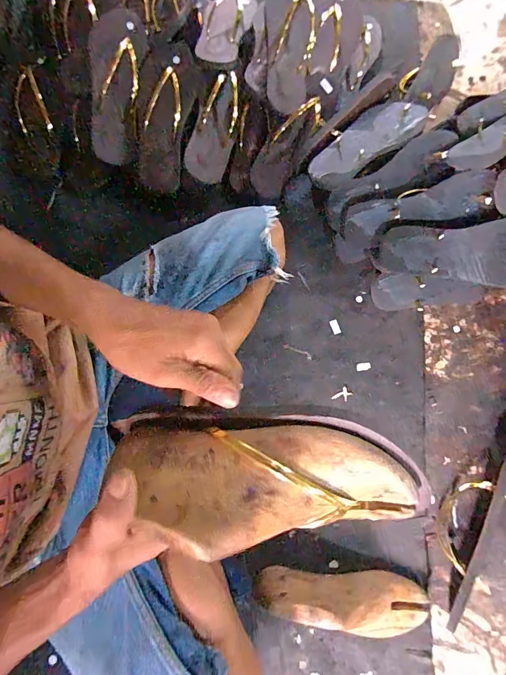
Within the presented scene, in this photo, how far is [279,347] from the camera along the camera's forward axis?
0.620 meters

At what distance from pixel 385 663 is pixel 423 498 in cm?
42.6

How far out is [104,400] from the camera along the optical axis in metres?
0.460

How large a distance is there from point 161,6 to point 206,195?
34.8 centimetres

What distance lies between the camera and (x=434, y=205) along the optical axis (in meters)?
0.577

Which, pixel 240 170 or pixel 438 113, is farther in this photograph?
pixel 438 113

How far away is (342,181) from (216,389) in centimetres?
45.5

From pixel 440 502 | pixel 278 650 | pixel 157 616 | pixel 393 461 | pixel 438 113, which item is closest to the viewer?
pixel 393 461

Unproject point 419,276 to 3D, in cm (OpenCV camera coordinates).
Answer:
(27.6, -10.0, 60.4)

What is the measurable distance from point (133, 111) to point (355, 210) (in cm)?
42.2

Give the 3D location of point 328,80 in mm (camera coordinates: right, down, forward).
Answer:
(137, -464, 658)

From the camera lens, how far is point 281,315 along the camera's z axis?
0.629 metres

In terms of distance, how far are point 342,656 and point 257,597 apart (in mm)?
173

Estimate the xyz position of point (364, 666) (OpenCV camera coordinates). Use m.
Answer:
(0.161, 0.472, 0.523)

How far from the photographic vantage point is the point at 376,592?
51.3 centimetres

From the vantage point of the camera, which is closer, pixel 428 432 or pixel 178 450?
pixel 178 450

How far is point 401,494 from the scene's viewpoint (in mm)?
270

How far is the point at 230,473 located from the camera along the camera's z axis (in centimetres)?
27.0

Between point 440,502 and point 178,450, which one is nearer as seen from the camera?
point 178,450

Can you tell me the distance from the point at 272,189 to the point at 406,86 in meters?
0.372

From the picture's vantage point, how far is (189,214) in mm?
687

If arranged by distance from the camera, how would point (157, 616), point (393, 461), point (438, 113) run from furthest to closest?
point (438, 113) → point (157, 616) → point (393, 461)

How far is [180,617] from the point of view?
0.411 m
